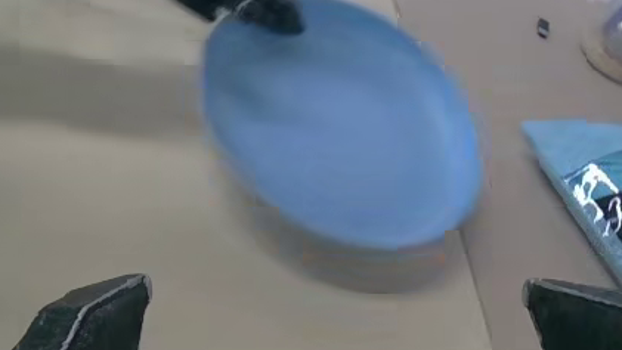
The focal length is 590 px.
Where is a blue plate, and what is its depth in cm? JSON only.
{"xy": [349, 142], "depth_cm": 39.1}
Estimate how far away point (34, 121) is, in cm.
33.0
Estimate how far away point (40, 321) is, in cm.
7.6
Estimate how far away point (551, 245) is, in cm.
43.3
